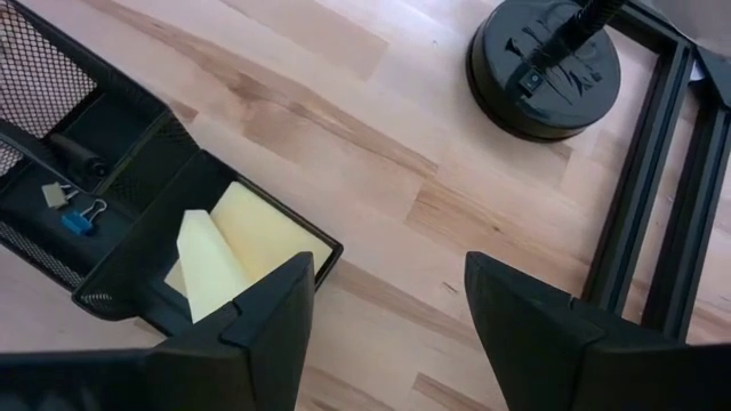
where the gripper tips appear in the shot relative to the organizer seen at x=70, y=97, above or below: below
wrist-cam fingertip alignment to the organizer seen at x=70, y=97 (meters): left by 0.217 and up by 0.034
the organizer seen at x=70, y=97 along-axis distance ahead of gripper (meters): 0.173
